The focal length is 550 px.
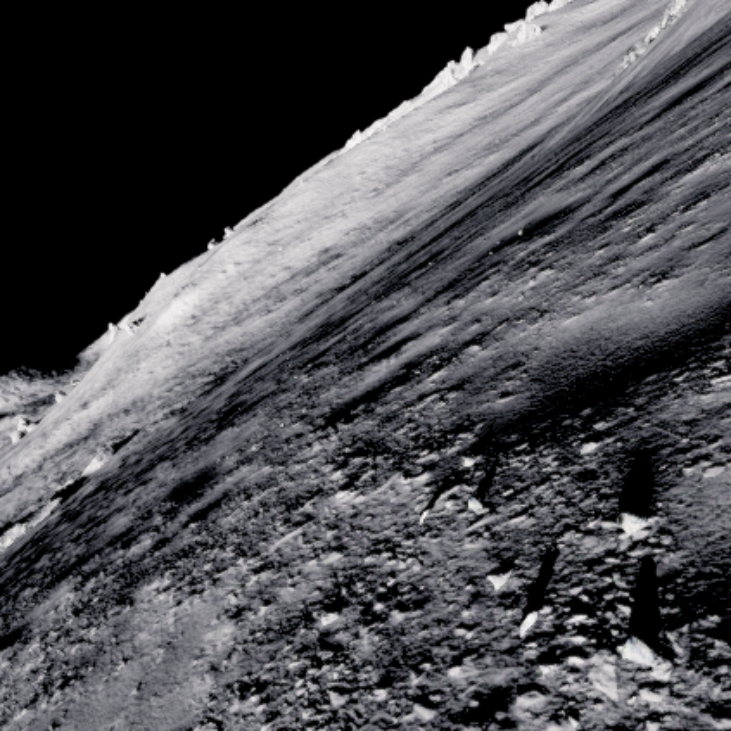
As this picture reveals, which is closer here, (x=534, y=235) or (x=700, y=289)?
(x=700, y=289)

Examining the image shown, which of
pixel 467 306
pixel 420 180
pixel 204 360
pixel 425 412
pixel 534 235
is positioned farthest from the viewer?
pixel 420 180

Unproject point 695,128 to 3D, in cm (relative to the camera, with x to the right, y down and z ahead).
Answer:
(262, -185, 453)

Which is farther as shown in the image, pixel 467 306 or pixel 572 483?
pixel 467 306

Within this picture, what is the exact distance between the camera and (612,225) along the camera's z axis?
3.64 meters

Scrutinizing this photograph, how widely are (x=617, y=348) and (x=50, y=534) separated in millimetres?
13280

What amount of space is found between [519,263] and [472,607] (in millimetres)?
3596

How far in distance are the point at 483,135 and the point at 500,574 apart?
56316 mm

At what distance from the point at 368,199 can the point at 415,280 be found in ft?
180

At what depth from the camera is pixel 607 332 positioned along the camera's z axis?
2236 mm

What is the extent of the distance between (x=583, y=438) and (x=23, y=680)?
3.65 m

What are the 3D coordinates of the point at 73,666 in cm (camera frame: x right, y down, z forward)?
(-159, 164, 290)

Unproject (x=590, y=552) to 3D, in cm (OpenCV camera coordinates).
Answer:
(52, 43, 123)

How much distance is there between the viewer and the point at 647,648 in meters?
0.90

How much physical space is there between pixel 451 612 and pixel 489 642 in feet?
0.58

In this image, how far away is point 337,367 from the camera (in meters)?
5.86

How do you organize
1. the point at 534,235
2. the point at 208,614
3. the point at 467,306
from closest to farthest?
the point at 208,614 → the point at 467,306 → the point at 534,235

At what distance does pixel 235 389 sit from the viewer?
1401cm

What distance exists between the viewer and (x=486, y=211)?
32.2 feet

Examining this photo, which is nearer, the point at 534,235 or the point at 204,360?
the point at 534,235

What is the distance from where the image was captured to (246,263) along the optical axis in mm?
72499

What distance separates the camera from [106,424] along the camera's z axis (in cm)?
4942

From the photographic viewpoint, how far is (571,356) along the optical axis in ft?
7.40
